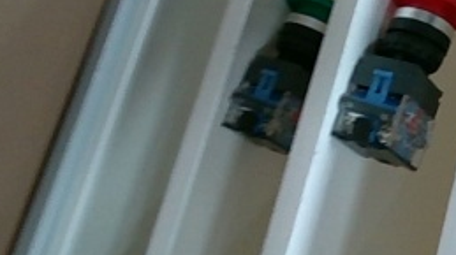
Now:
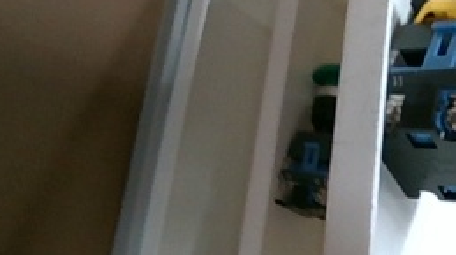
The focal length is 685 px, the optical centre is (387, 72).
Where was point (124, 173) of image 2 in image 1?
[78, 69]
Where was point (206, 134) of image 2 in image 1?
[170, 44]
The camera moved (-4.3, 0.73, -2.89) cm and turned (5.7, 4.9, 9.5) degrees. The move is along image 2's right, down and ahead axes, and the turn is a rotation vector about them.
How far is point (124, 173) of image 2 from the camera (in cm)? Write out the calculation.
Same point in image 1: (78, 69)
Lens distortion: small
Without the rotation = (78, 69) rotated by (-5.7, -4.9, -9.5) degrees = (11, 197)
Disparity in x = 11 - 124 = -113 px
Pixels from centre = 11 - 387 = -376 px
Depth = (focal length * move right - pixels from centre * move ahead) / disparity = (685 * (-4.3) - (-376) * (-2.89)) / (-113) = (-2945.5 - 1086.64) / (-113) = -4032.14 / (-113) = 35.7 cm
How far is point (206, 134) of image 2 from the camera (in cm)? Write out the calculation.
Same point in image 1: (170, 44)
Lens distortion: small
Without the rotation = (170, 44) rotated by (-5.7, -4.9, -9.5) degrees = (107, 155)
Disparity in x = 107 - 206 = -99 px
Pixels from centre = 107 - 387 = -280 px
Depth = (focal length * move right - pixels from centre * move ahead) / disparity = (685 * (-4.3) - (-280) * (-2.89)) / (-99) = (-2945.5 - 809.2) / (-99) = -3754.7 / (-99) = 37.9 cm
